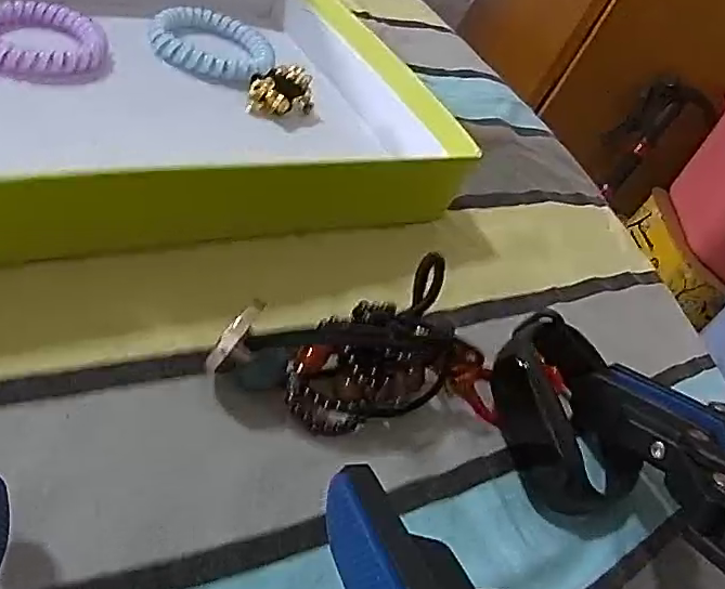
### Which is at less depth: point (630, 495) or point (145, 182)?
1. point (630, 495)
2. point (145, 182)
2. point (145, 182)

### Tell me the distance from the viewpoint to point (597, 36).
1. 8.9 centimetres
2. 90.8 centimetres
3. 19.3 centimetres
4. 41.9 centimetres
2. 90.8 centimetres

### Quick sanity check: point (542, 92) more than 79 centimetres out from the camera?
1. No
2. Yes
2. Yes

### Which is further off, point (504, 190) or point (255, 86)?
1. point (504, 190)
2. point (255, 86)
1. point (504, 190)

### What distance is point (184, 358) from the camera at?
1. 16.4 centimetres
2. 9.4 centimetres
1. 16.4 centimetres

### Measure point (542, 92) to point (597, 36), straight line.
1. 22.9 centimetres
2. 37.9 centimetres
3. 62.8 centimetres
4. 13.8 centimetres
4. 13.8 centimetres

